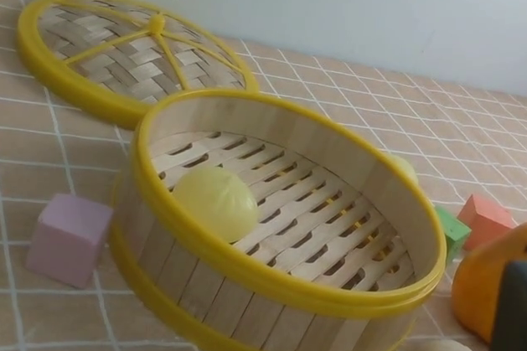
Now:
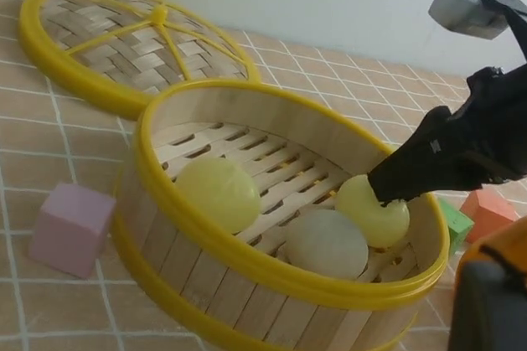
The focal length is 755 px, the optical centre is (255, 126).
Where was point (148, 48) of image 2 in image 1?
[146, 57]
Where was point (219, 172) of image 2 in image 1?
[216, 182]
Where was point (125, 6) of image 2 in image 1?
[122, 15]
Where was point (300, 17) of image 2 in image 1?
[297, 25]
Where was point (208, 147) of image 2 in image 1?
[205, 157]
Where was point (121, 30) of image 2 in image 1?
[118, 40]
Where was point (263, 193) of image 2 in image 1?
[260, 202]
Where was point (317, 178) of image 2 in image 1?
[314, 186]
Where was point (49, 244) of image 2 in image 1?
[47, 254]
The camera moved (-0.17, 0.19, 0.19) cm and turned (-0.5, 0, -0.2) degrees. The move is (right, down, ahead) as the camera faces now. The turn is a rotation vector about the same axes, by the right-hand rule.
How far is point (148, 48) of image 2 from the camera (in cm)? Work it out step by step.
In image 1: (146, 57)
Lens distortion: small
With the camera's turn undone = (146, 57) rotated by (0.5, 0, 0.2) degrees = (146, 50)
Parallax in x = 146 − 148 = -2 px, too small to triangulate
Estimated depth ≈ 64.9 cm
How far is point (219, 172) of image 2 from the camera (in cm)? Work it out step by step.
In image 1: (216, 182)
Lens distortion: small
With the camera's turn undone = (216, 182) rotated by (0.5, 0, 0.2) degrees = (216, 175)
Parallax in x = 216 − 219 = -3 px, too small to triangulate
Estimated depth ≈ 47.0 cm
